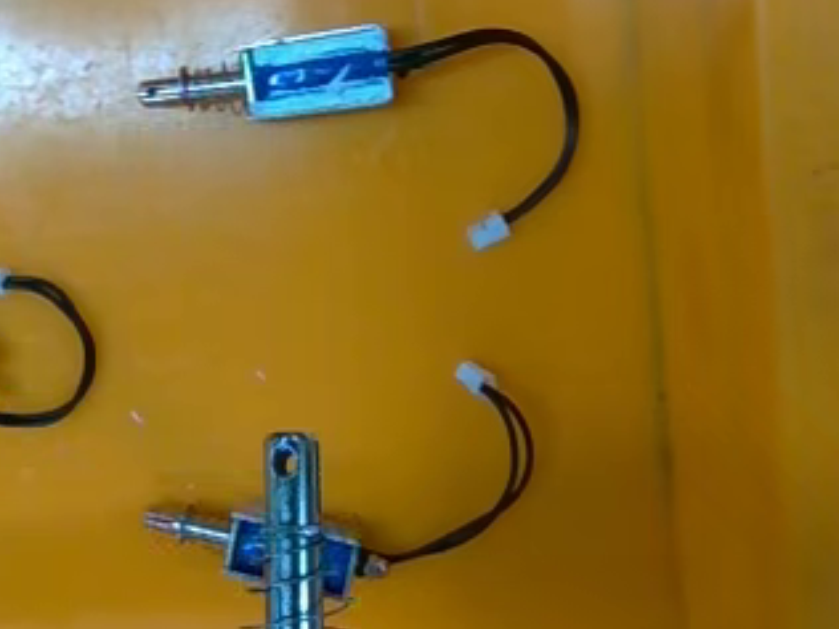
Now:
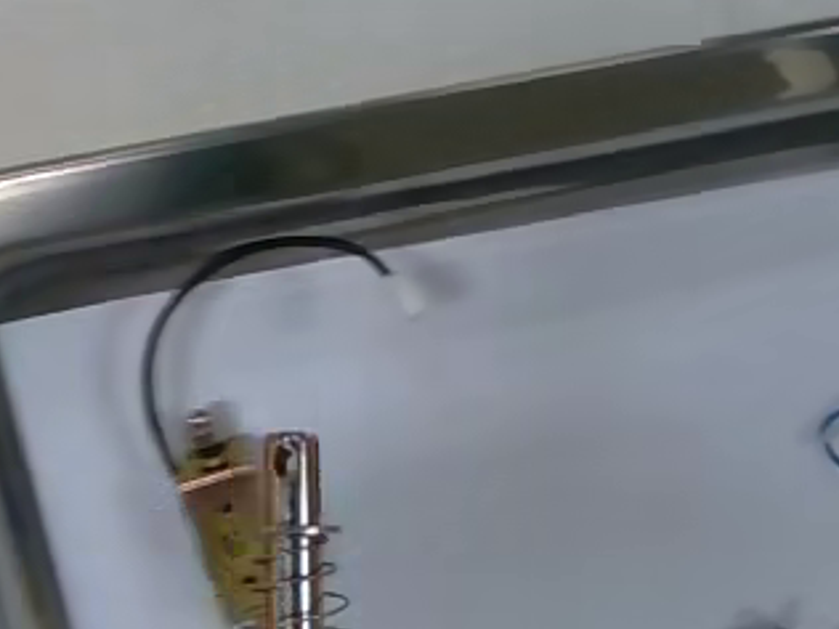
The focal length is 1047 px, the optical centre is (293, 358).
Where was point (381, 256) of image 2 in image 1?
out of view
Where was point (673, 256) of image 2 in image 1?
out of view
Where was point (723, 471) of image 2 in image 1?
out of view
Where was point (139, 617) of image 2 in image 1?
out of view
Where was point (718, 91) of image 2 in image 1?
out of view
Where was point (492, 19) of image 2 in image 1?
out of view
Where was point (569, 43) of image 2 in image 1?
out of view
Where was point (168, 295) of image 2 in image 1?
out of view
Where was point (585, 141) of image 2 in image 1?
out of view
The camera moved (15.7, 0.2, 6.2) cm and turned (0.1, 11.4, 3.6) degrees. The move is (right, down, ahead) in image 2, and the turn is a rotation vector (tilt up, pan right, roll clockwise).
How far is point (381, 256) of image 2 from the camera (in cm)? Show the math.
Match in image 1: out of view, so can't triangulate
Depth by eye ≈ 19.2 cm
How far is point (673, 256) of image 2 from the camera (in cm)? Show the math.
Match in image 1: out of view, so can't triangulate
Depth by eye ≈ 19.8 cm
